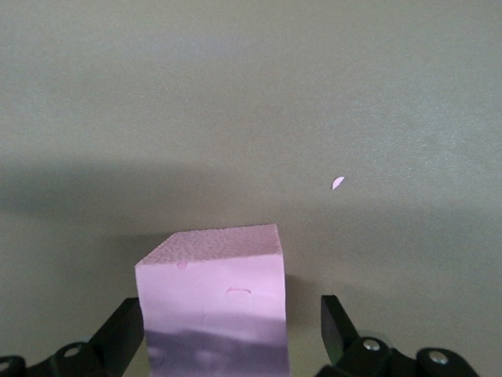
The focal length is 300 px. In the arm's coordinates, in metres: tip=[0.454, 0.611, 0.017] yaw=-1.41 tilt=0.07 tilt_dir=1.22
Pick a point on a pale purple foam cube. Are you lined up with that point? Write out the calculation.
Pale purple foam cube: pixel (211, 275)
Where the gripper would land: (232, 300)
Error right in the picture ≈ -0.002 m
Error up in the picture ≈ 0.030 m
Picture right, in the arm's axes = (cos(yaw), sin(yaw)) = (cos(-1.41), sin(-1.41)) = (0.160, -0.987)
Picture up, in the arm's axes = (-sin(yaw), cos(yaw)) = (0.987, 0.160)
Move = error right * picture right + error up * picture up = -0.002 * (0.160, -0.987) + 0.030 * (0.987, 0.160) = (0.029, 0.007) m
New position = tip + move = (0.454, 0.611) + (0.029, 0.007) = (0.483, 0.618) m
Length of the move = sqrt(0.029^2 + 0.007^2) = 0.030 m
Lined up (within 0.02 m)? 0.030 >= 0.02, so no
